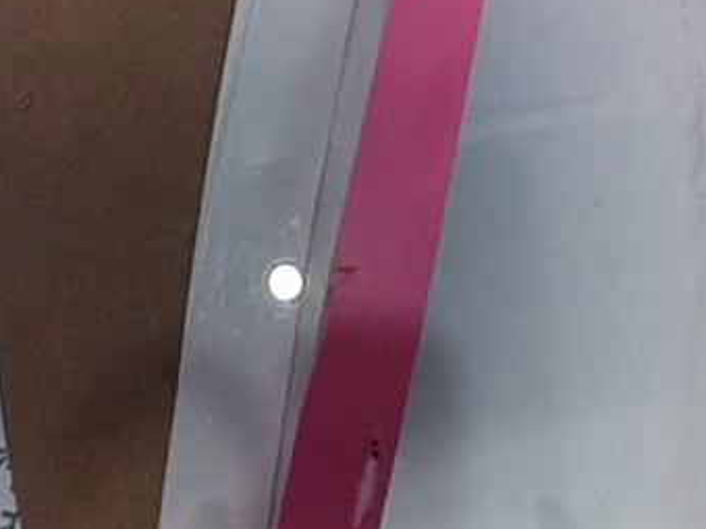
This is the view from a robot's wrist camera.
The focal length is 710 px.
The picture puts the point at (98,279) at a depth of 166 mm.
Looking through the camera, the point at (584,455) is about 158 mm away.
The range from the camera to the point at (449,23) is 155 mm.
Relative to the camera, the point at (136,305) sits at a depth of 165 mm.
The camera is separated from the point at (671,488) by 156 mm.
